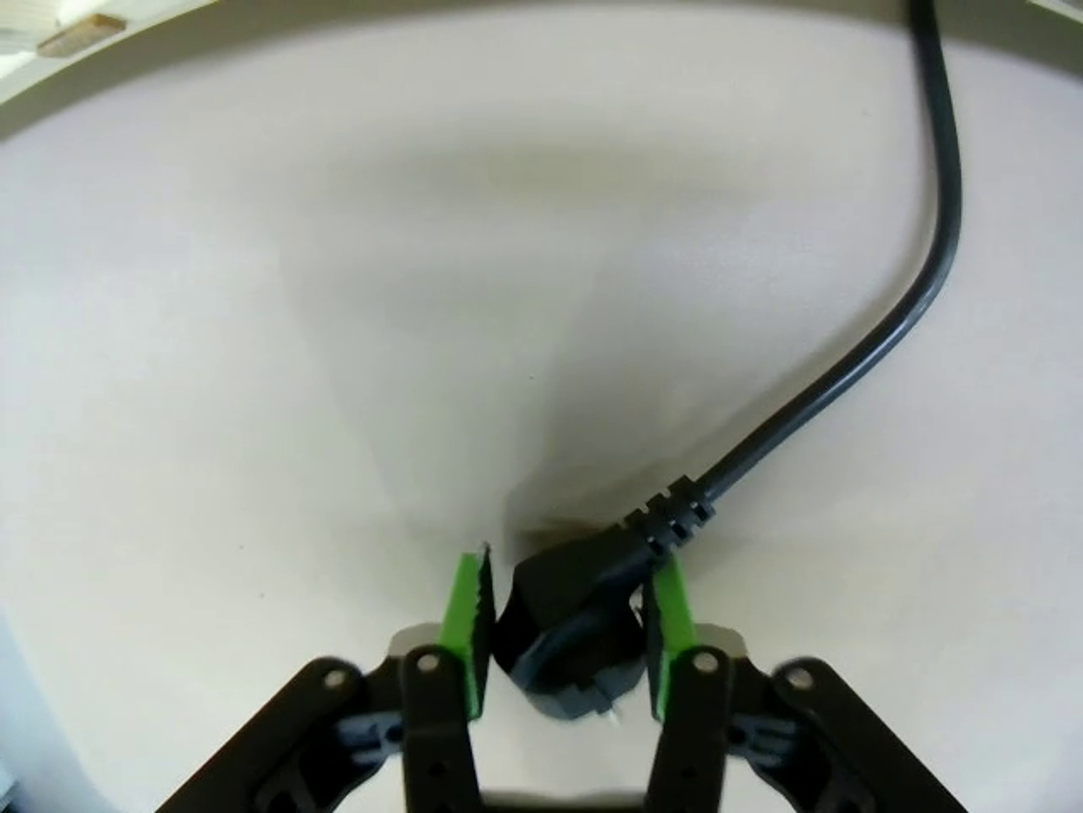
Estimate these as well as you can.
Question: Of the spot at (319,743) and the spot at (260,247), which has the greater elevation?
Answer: the spot at (319,743)

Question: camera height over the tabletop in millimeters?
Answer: 146 millimeters

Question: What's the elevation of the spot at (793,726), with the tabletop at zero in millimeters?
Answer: 75 millimeters

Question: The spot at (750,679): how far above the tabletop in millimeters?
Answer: 63 millimeters

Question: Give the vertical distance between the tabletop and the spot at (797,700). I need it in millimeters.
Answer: 73 millimeters

